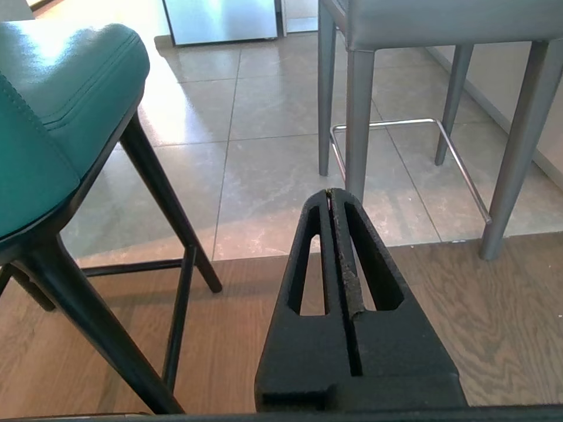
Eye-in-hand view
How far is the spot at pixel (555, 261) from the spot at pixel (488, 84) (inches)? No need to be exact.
around 29 inches
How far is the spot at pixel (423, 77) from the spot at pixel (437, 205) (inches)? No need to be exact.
around 37 inches
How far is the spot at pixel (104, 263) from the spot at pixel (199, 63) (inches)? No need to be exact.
around 56 inches
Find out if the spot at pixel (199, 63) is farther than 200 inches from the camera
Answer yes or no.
no
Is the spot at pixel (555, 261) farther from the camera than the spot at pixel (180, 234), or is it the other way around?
the spot at pixel (555, 261)
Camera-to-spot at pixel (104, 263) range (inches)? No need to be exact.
around 40 inches
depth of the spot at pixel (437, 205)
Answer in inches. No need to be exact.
around 43 inches
